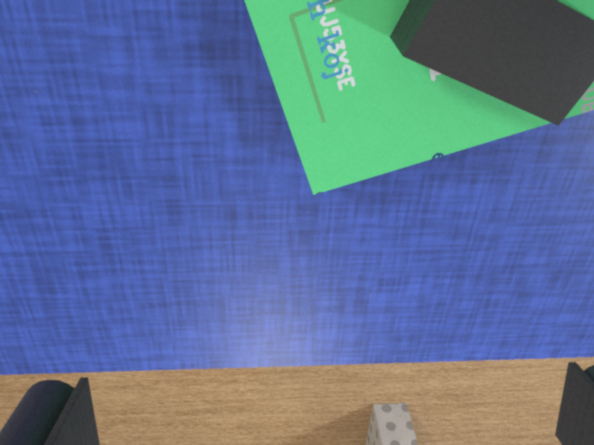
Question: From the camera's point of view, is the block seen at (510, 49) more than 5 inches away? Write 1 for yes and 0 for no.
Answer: 1

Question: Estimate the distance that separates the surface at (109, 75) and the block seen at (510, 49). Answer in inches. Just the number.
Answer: 6.3

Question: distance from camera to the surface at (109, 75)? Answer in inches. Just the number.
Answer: 9.1

